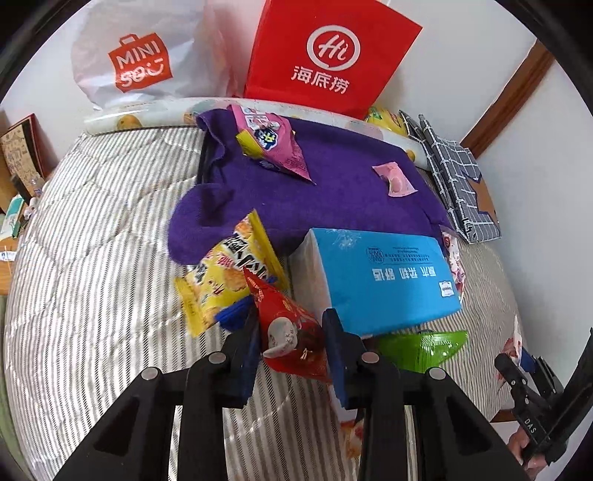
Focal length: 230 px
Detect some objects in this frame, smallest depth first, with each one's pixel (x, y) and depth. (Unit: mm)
yellow snack bag: [218, 281], 139 mm
green plastic package: [422, 351], 145 mm
blue tissue box: [377, 283], 156 mm
small pink packet: [268, 138], 213 mm
purple towel: [347, 193], 280 mm
small pink packet: [399, 185], 306 mm
yellow snack bag: [380, 116], 382 mm
black plaid fabric bag: [459, 181], 404 mm

